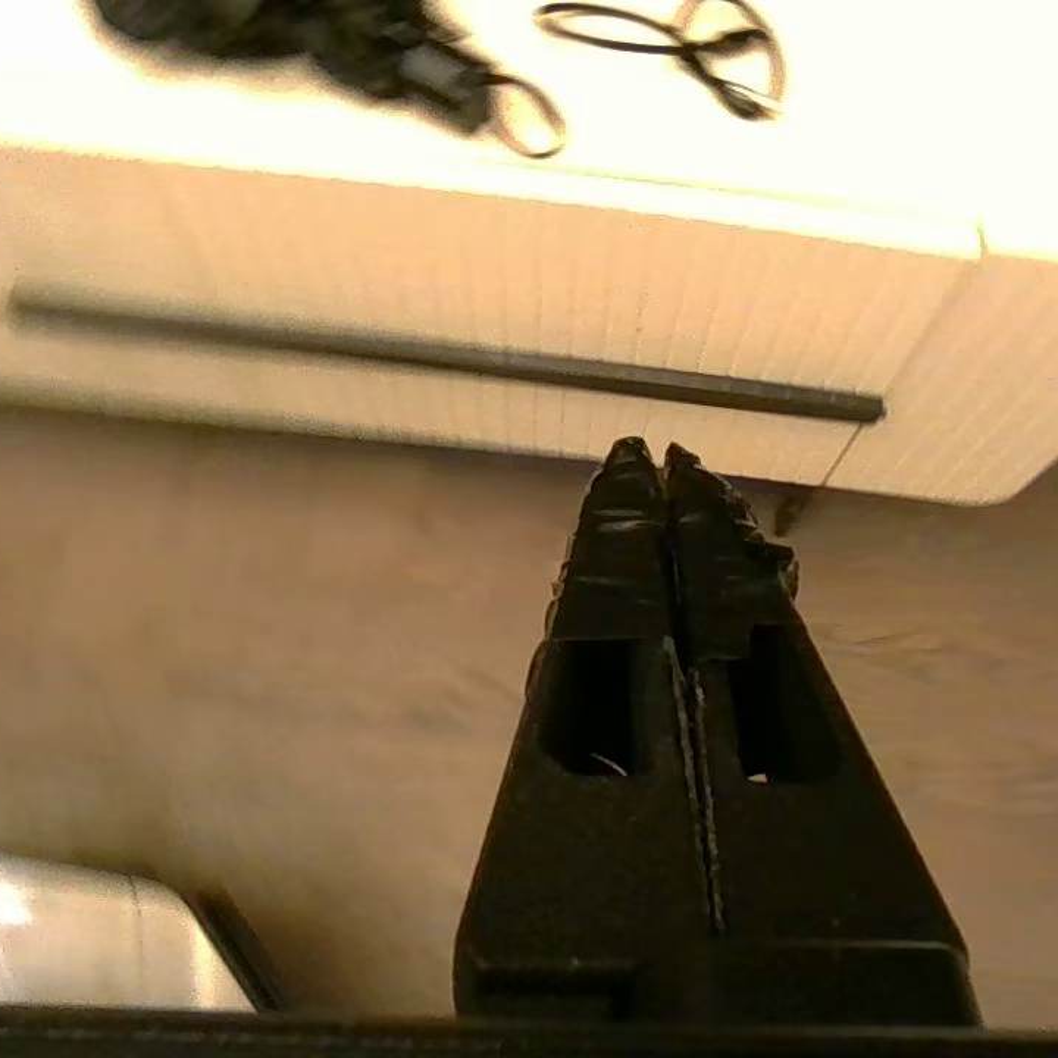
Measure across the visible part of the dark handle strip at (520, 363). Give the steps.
True size: about 58.1 cm
Edges: (8, 303), (884, 406)
Size in pixels = sqrt((884 - 8)^2 + (406 - 303)^2) = 882 px
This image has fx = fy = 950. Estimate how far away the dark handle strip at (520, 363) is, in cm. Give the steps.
Depth = focal length * true size / size in pixels = 950 * 58.1 / 882 = 62.6 cm
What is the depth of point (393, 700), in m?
0.82
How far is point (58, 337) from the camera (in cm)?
66.5
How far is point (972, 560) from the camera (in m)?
0.85
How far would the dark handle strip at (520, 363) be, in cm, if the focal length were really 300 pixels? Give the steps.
Depth = focal length * true size / size in pixels = 300 * 58.1 / 882 = 19.8 cm
